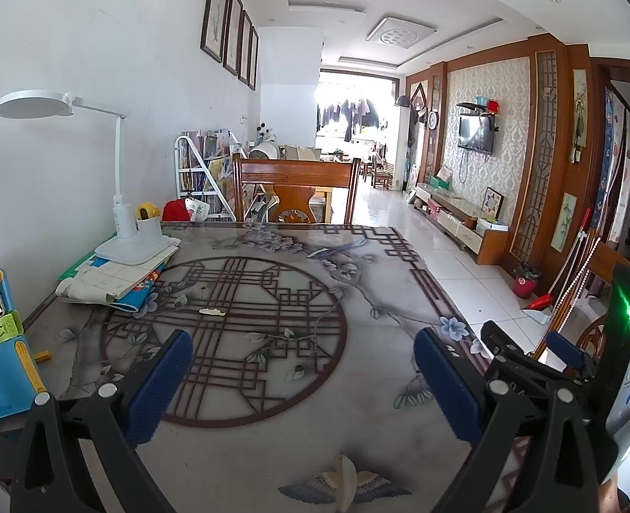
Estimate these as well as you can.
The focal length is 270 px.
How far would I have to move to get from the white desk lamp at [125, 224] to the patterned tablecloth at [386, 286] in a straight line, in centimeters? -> Around 64.3 cm, point to point.
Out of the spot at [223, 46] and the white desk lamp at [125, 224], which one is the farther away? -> Looks like the spot at [223, 46].
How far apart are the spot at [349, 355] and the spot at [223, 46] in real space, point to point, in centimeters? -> About 207.1 cm, straight-line.
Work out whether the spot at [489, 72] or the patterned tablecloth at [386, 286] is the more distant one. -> The spot at [489, 72] lies farther out.
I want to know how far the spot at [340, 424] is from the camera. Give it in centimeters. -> Around 27.4 cm.
